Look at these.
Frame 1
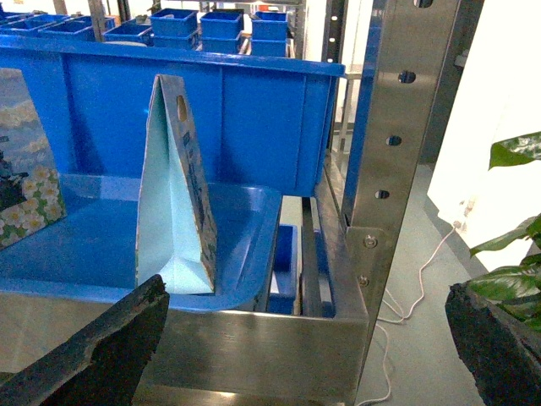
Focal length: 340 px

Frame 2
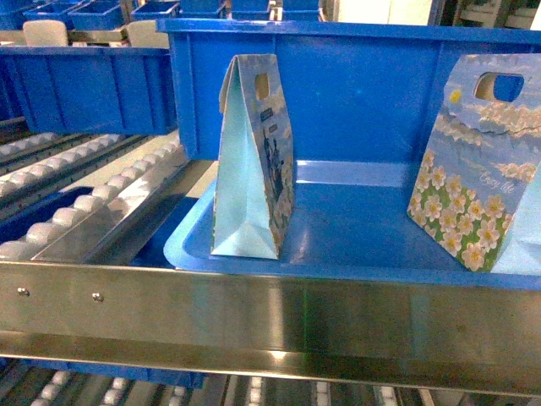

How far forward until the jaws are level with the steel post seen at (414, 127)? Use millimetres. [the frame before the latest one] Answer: 190
